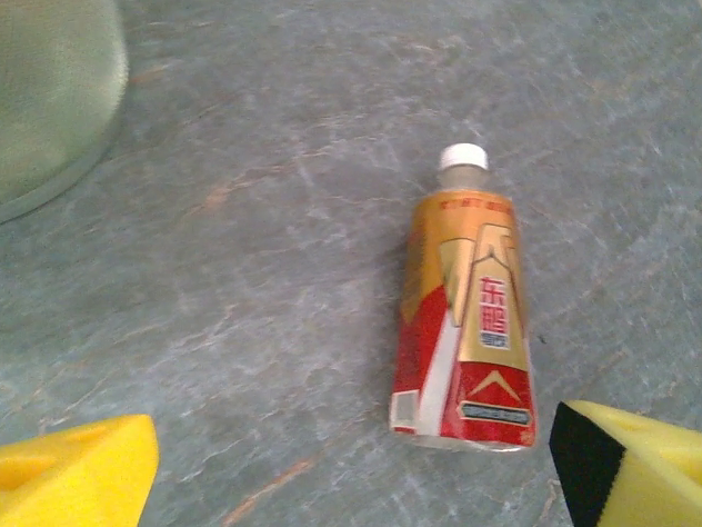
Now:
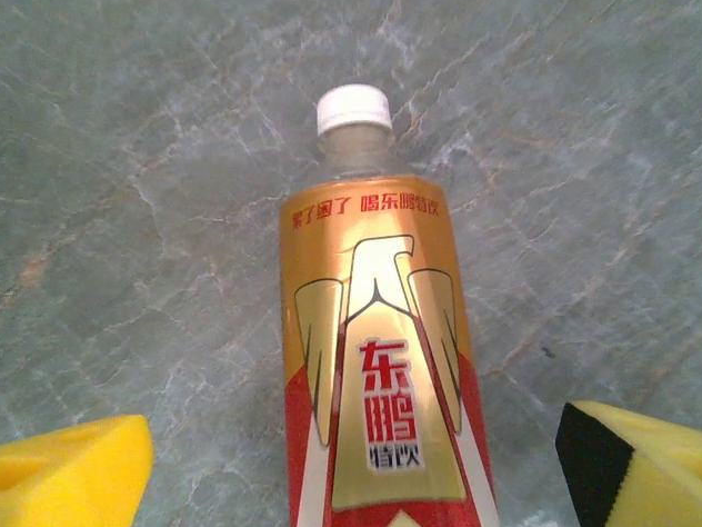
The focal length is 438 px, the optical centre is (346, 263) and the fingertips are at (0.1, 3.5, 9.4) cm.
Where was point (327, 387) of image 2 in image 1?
[461, 295]
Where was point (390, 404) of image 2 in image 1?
[493, 312]
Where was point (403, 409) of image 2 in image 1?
[500, 316]
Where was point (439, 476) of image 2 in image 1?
[515, 356]
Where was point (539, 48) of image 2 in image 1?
[554, 161]
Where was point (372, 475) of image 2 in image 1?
[481, 347]
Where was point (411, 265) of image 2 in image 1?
[509, 244]
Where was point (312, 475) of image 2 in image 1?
[445, 342]
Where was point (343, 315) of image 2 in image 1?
[473, 259]
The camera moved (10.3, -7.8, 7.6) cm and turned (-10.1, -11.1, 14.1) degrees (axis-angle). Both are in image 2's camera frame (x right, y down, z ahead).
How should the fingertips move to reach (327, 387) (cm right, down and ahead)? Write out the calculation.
In image 1: (461, 295)
Lens distortion: small
Corrected for the turn = (461, 295) rotated by (10.1, 11.1, -14.1) degrees = (554, 175)
Disparity in x = 554 - 327 = 227 px
Pixels from centre = 554 - 346 = 208 px
Depth = (focal length * move right - pixels from centre * move ahead) / disparity = (438 * 10.3 - 208 * 7.6) / 227 = (4511.4 - 1580.8) / 227 = 2930.6 / 227 = 12.9 cm
Right of the camera = (x - centre x) * depth / focal length = (327 - 346) * 12.9 / 438 = -0.6 cm
Down from the camera = (y - centre y) * depth / focal length = (387 - 263) * 12.9 / 438 = 3.7 cm
Offset = (right, down, depth) - fingertips = (-0.6, 3.7, 12.9) - (0.1, 3.5, 9.4) = (-0.7, 0.2, 3.5) cm
If I closed now, would that point be between the fingertips? no
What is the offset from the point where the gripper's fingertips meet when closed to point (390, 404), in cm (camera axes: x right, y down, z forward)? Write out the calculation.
In image 1: (493, 312)
Lens distortion: small
Corrected for the turn = (493, 312) rotated by (10.1, 11.1, -14.1) degrees = (594, 184)
Disparity in y = 184 - 404 = -220 px
Pixels from centre = 184 - 263 = -79 px
Depth = (focal length * move down - pixels from centre * move ahead) / disparity = (438 * (-7.8) - (-79) * 7.6) / (-220) = (-3416.4 - (-600.4)) / (-220) = -2816 / (-220) = 12.8 cm
Right of the camera = (x - centre x) * depth / focal length = (390 - 346) * 12.8 / 438 = 1.3 cm
Down from the camera = (y - centre y) * depth / focal length = (404 - 263) * 12.8 / 438 = 4.1 cm
Offset = (right, down, depth) - fingertips = (1.3, 4.1, 12.8) - (0.1, 3.5, 9.4) = (1.2, 0.6, 3.4) cm
If I closed now, would that point be between the fingertips? no
